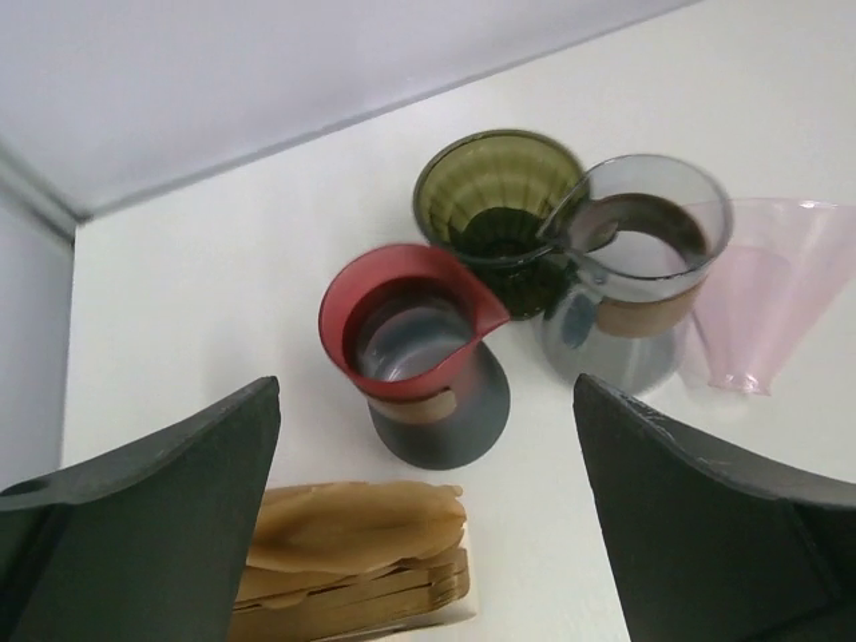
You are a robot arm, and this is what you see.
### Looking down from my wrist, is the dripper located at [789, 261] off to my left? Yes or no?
No.

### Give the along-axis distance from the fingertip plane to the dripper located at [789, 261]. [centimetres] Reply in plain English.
The axial distance from the jaws to the dripper located at [789, 261] is 17.1 cm.

